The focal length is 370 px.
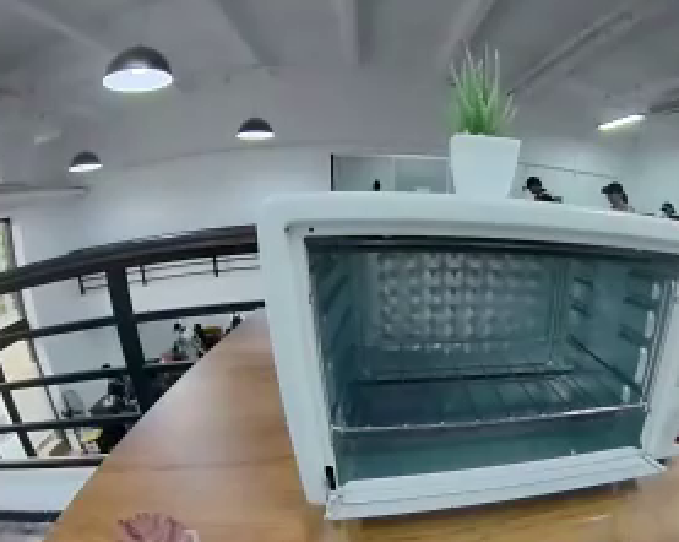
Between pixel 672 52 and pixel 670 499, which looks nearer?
pixel 670 499

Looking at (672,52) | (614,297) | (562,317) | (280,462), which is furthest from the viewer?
(672,52)

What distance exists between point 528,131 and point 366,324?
5.918 meters

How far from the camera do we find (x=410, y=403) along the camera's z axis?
446 mm

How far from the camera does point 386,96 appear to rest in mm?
5667

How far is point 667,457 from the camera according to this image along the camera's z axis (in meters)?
0.245

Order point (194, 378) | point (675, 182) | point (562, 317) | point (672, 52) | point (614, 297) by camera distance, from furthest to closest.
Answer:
point (675, 182), point (672, 52), point (194, 378), point (562, 317), point (614, 297)

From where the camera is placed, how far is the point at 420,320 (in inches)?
20.44

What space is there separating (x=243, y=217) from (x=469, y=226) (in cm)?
615.7

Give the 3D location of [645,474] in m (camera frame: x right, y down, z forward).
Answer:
(0.285, 0.192, 0.234)

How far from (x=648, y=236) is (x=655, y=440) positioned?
0.218 metres

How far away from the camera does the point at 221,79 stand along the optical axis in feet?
18.223

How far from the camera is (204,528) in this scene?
317 millimetres

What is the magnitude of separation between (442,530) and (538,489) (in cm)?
9.8

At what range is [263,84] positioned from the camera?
5.631 metres

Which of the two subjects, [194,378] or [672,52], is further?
[672,52]

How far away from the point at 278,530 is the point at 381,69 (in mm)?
6181

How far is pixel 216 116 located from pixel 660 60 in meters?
5.807

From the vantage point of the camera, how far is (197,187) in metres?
5.988

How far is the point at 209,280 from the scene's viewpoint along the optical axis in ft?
16.908

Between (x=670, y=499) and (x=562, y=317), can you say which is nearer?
(x=670, y=499)

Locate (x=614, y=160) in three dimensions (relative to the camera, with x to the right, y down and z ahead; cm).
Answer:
(418.3, -211.4, 503.1)

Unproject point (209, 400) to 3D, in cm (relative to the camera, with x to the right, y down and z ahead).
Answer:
(-21.2, 18.9, 59.3)
